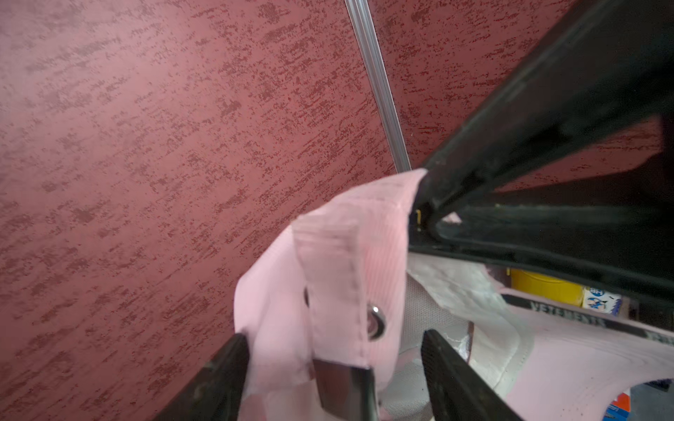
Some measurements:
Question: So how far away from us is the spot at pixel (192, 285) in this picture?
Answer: 48.4 cm

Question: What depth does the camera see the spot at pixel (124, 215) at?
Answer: 39.6 cm

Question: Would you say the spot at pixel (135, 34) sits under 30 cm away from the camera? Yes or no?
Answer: no

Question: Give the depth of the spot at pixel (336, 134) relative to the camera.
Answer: 59.6 cm

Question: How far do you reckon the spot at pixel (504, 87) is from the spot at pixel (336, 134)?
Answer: 56.5 cm

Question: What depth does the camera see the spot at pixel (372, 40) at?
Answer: 56.7 cm

